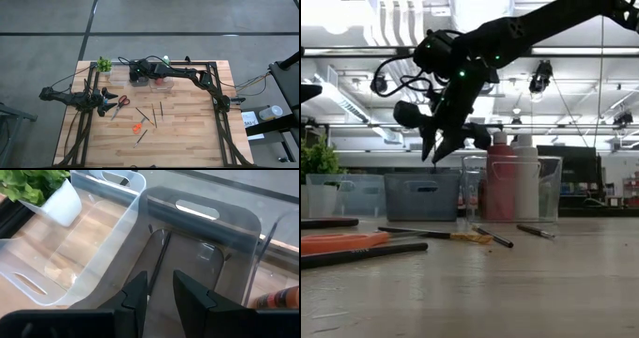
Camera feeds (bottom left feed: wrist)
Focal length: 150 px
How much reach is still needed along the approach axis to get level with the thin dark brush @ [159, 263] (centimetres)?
12.3
